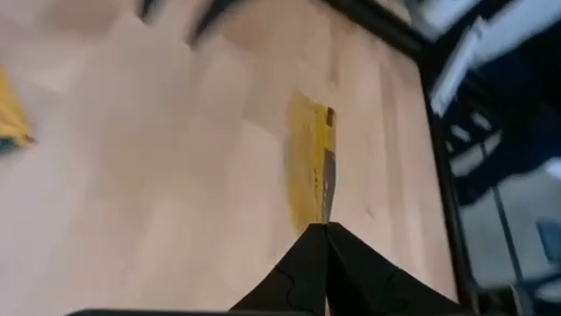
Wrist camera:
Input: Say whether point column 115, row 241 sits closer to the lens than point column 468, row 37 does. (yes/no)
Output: yes
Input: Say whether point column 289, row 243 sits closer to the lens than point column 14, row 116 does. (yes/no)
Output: no
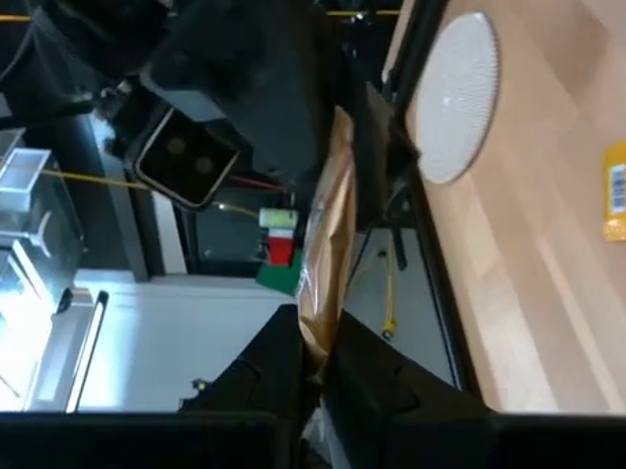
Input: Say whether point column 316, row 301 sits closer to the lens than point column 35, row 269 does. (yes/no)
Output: yes
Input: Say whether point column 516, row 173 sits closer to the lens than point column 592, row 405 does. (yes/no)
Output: no
